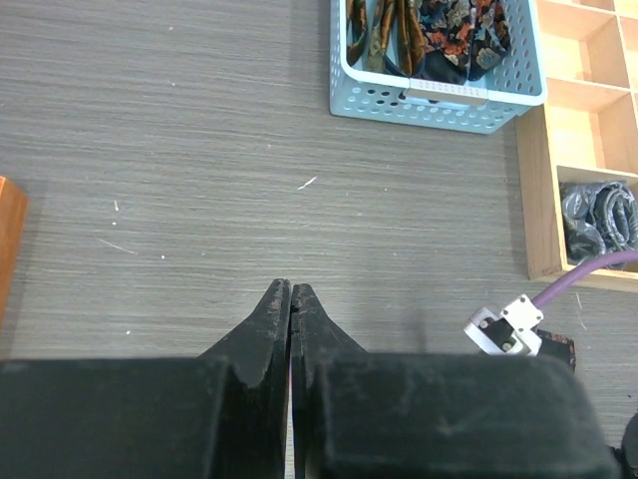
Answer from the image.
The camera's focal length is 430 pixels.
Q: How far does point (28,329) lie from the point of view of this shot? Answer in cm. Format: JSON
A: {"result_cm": 34.8}
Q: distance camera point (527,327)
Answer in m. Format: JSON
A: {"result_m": 0.280}
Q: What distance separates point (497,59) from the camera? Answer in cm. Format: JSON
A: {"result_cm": 48.4}
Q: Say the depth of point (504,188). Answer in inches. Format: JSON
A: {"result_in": 19.2}
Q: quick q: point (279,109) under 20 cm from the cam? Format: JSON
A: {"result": false}
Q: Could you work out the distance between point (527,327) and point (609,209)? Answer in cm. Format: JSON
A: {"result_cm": 22.3}
